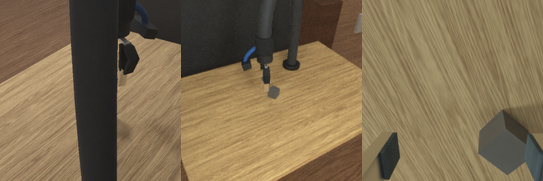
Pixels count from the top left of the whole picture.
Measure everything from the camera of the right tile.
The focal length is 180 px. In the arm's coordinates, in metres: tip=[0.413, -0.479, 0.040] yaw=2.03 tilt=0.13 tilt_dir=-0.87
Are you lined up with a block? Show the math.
Block: at (503, 142)
Going straight down, the gripper lands at: (472, 91)
Error right in the picture ≈ 0.031 m
Error up in the picture ≈ -0.033 m
Picture right, in the arm's axes = (cos(yaw), sin(yaw)) = (cos(2.03), sin(2.03)) = (-0.443, 0.896)
Picture up, in the arm's axes = (-sin(yaw), cos(yaw)) = (-0.896, -0.443)
Move = error right × picture right + error up × picture up = 0.031 × (-0.443, 0.896) + (-0.033) × (-0.896, -0.443) = (0.016, 0.042) m
Goal = tip + move = (0.413, -0.479) + (0.016, 0.042) = (0.429, -0.437) m
Length of the move = √(0.016² + 0.042²) = 0.045 m
Lined up (within 0.02 m)? 0.045 ≥ 0.02, so no
